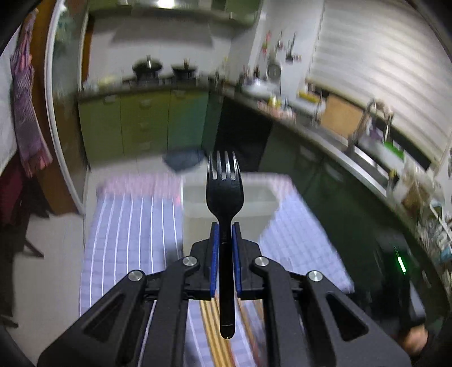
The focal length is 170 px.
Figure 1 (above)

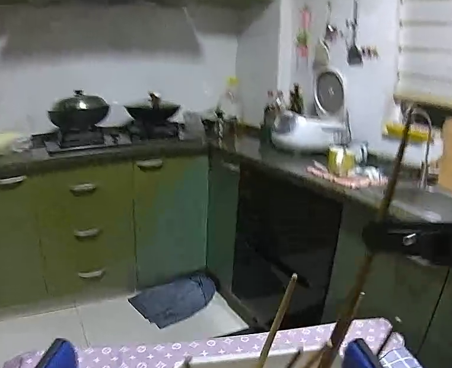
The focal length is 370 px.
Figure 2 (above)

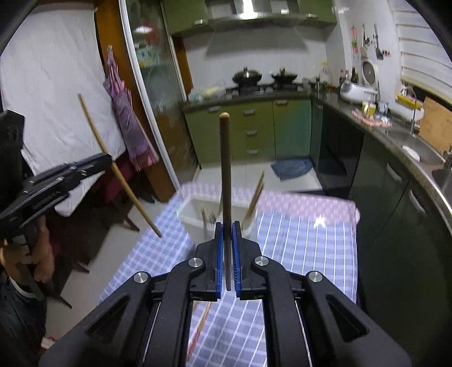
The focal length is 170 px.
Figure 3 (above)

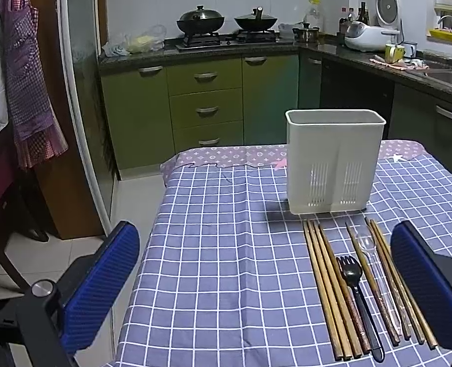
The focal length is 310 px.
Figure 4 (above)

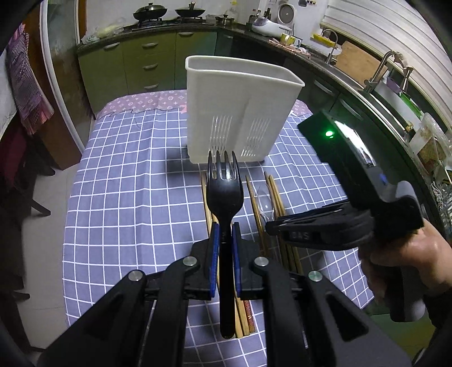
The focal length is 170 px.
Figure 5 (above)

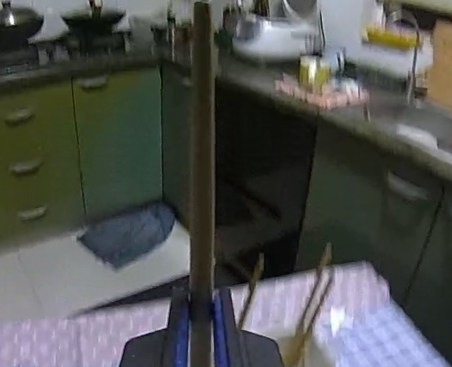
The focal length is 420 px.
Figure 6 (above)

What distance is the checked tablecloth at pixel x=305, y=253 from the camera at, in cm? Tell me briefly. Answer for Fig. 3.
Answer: Approximately 36.1 cm.
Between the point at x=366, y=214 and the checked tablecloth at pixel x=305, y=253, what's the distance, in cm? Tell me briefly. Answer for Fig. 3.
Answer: Just about 72.5 cm.
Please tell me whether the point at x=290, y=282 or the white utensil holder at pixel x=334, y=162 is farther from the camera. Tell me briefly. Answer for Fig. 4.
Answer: The more distant is the white utensil holder at pixel x=334, y=162.
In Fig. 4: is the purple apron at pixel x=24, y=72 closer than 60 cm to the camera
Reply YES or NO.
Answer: NO.
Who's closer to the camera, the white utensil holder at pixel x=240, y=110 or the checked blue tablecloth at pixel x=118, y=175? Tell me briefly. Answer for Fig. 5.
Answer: Closer: the white utensil holder
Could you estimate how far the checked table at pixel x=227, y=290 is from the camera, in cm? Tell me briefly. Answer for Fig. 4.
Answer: The checked table at pixel x=227, y=290 sits about 37.2 cm away.
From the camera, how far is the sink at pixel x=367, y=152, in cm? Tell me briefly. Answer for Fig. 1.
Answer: Around 94.9 cm.
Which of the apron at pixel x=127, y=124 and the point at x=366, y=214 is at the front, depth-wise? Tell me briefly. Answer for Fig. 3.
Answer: The point at x=366, y=214, by the look of it.
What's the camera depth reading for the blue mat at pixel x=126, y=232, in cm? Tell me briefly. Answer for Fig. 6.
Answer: Its depth is about 194.8 cm.
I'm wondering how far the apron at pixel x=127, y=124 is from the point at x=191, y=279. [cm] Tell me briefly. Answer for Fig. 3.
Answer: Just about 132.8 cm.
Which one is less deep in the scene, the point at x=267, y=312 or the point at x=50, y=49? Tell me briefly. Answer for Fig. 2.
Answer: I'd say the point at x=267, y=312.
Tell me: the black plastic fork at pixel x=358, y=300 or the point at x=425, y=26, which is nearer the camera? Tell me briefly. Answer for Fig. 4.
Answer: Pretty sure it's the black plastic fork at pixel x=358, y=300.
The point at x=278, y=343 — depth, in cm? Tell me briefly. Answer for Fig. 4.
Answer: Maybe 29.9 cm.
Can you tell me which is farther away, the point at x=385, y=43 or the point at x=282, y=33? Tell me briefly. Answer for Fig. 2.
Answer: It would be the point at x=282, y=33.
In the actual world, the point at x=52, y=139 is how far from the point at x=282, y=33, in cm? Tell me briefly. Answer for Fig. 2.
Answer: Just about 143.2 cm.
